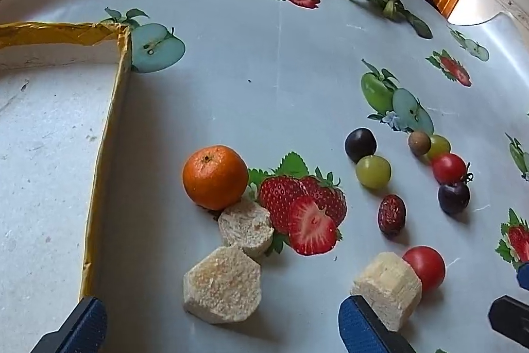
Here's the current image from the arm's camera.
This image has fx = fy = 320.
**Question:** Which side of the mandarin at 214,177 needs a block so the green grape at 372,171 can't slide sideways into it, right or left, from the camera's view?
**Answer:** right

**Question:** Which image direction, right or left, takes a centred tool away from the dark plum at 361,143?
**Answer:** left

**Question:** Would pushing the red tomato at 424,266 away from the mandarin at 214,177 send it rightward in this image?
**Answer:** yes

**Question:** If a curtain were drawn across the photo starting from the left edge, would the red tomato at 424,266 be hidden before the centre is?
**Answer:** no

